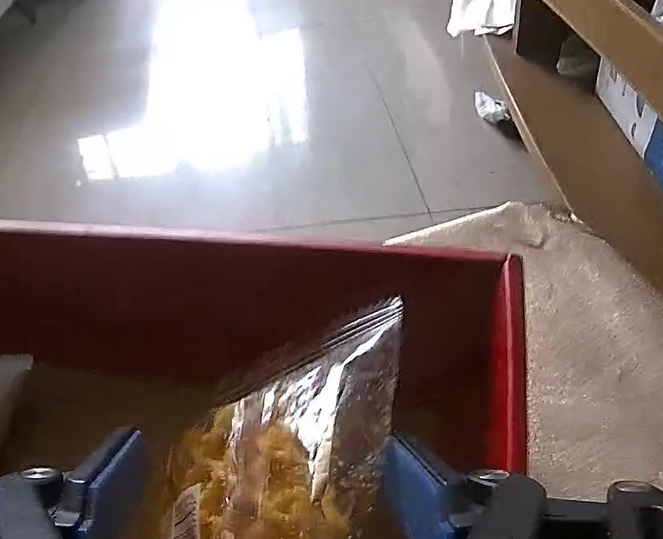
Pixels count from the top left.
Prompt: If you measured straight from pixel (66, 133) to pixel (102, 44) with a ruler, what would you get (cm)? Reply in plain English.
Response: 33.8 cm

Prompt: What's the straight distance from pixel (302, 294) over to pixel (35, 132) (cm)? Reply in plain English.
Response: Just about 87.6 cm.

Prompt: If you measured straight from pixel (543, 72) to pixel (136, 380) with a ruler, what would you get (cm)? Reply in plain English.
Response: It comes to 64.2 cm.

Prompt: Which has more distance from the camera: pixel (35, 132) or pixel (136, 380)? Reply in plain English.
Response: I'd go with pixel (35, 132).

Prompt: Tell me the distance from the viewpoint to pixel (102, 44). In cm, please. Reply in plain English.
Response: Approximately 115.2 cm.

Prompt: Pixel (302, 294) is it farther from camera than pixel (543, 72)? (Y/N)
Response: N

